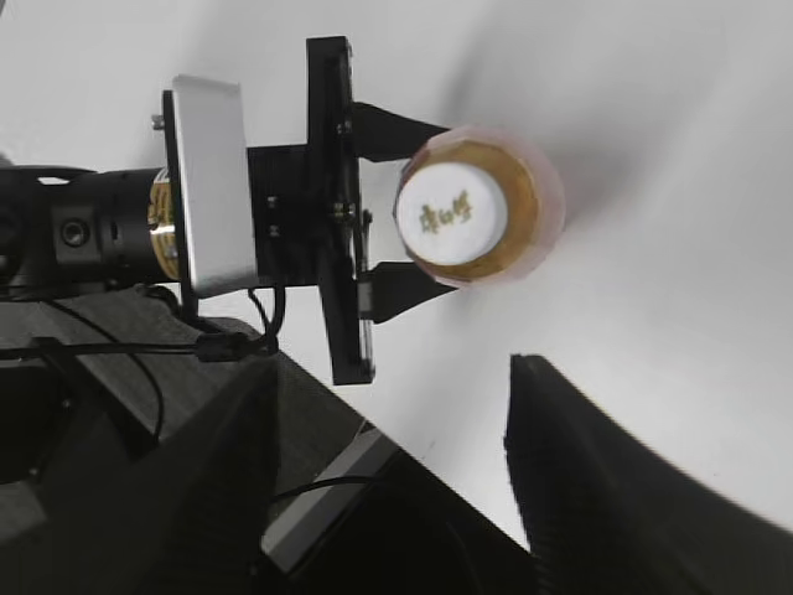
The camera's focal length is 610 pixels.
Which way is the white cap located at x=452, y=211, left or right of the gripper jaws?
Right
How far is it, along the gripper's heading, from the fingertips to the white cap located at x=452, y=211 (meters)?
0.079 meters
